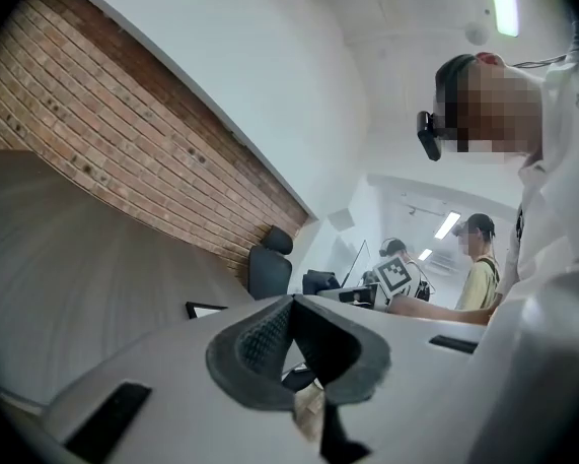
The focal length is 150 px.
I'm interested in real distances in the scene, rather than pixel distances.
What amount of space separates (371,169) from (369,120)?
87.7 cm

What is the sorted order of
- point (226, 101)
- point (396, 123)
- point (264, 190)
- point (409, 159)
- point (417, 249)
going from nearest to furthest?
point (226, 101) < point (264, 190) < point (409, 159) < point (396, 123) < point (417, 249)

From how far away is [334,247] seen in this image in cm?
182.6

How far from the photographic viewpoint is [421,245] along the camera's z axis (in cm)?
379.9

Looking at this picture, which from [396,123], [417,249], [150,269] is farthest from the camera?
[417,249]

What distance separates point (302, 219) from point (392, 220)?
346.0cm

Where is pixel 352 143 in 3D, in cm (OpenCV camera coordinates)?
(71.0, -98.5, 148.9)

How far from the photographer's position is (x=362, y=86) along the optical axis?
1.317m

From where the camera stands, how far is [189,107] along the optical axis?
1.791 ft

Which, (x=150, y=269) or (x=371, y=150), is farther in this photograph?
(x=371, y=150)

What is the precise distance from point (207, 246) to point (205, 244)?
2.2 centimetres

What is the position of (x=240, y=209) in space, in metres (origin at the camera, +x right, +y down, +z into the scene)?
(-0.330, -0.149, 1.002)

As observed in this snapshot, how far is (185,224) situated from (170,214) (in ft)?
0.323

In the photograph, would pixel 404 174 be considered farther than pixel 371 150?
No

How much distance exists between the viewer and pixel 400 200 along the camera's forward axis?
114.66 inches

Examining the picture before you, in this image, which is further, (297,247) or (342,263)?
(342,263)

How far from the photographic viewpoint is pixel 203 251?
0.859 meters

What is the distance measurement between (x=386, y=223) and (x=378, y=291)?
466.9 cm

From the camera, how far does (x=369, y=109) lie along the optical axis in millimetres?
1553

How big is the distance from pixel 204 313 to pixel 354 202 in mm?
1494

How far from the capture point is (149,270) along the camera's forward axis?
36.5 cm

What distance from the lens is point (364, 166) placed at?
1.526 m

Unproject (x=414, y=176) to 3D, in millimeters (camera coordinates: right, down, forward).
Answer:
(1181, -509, 1153)
